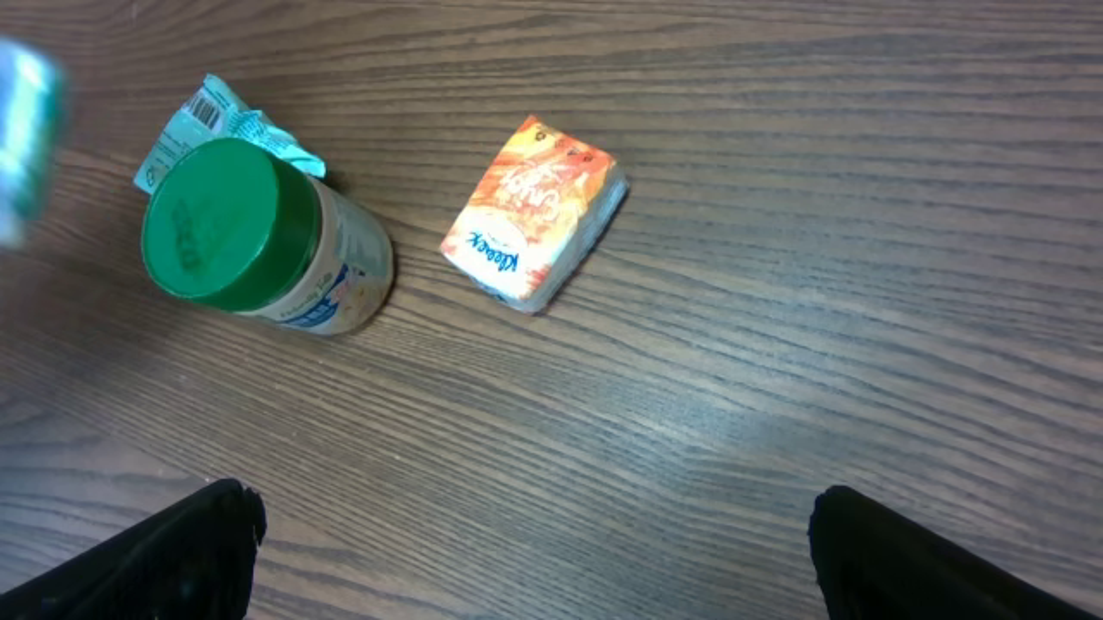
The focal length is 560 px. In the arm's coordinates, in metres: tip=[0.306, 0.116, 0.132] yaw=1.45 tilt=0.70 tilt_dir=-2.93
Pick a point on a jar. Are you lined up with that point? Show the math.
Jar: pixel (266, 250)
Where the gripper would land if lowered vertically: (638, 470)
Gap right in the picture: about -0.125 m
Gap up in the picture: about 0.078 m
Picture right, in the arm's axes = (cos(yaw), sin(yaw)) = (cos(1.45), sin(1.45)) = (0.121, 0.993)
Picture up, in the arm's axes = (-sin(yaw), cos(yaw)) = (-0.993, 0.121)
Move = gap right * picture right + gap up * picture up = -0.125 * (0.121, 0.993) + 0.078 * (-0.993, 0.121) = (-0.093, -0.115) m
New position = tip + move = (0.306, 0.116) + (-0.093, -0.115) = (0.213, 0.001) m
Length of the move = sqrt((-0.093)^2 + (-0.115)^2) = 0.148 m
Lined up (within 0.02 m)? 0.148 >= 0.02, so no
